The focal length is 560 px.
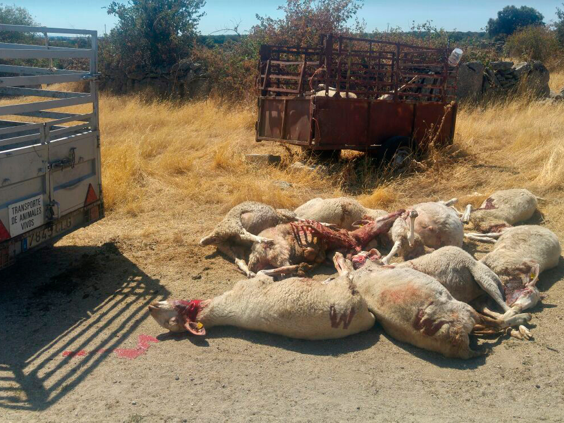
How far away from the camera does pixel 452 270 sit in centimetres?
503

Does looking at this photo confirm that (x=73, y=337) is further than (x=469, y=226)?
No

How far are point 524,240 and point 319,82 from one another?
651 cm

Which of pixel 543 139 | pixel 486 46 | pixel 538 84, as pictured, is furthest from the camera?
pixel 486 46

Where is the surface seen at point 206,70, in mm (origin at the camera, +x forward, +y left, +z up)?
(20250, 2683, 5069)

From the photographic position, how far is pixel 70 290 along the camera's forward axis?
5648 mm

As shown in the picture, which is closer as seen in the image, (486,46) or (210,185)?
(210,185)

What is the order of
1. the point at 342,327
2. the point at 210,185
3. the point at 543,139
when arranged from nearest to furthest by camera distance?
the point at 342,327, the point at 210,185, the point at 543,139

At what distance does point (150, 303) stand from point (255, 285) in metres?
1.12

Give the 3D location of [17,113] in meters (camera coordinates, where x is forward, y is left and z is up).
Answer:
(5.11, 2.34, 0.87)

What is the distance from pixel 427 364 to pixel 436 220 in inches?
87.5

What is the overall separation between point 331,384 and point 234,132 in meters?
10.4

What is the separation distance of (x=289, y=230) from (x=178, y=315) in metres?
1.97

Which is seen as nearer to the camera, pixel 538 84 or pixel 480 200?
pixel 480 200

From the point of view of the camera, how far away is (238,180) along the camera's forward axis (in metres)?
9.26

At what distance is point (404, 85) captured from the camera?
1021 centimetres

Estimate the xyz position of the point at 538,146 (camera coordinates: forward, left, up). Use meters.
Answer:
(10.51, -4.98, 1.25)

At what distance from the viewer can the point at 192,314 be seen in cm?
476

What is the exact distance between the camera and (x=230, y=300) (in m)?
4.81

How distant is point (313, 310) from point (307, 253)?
61.0 inches

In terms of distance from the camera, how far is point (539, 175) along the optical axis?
29.0ft

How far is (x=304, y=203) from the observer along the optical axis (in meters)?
8.32

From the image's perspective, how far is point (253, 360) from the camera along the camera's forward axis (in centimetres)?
430
